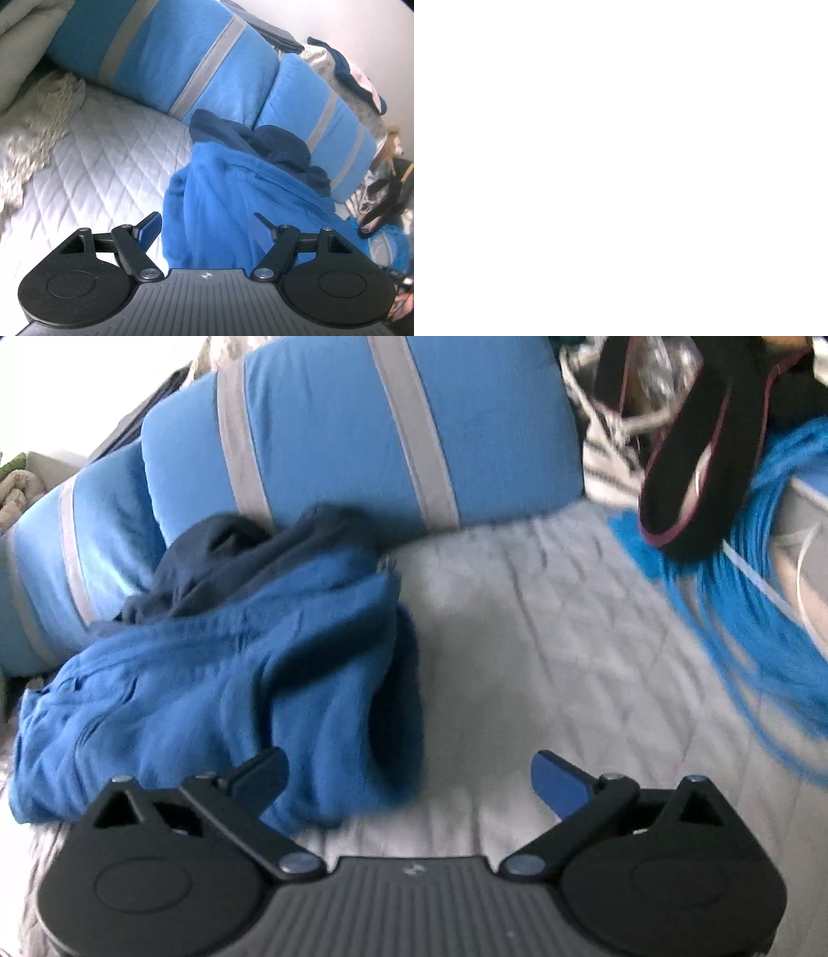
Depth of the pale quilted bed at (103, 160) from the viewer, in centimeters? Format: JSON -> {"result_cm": 27.0}
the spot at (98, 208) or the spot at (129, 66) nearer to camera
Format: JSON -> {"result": "spot at (98, 208)"}
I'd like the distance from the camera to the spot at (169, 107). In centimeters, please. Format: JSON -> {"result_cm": 44.9}
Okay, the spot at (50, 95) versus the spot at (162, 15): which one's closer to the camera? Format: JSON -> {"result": "spot at (50, 95)"}
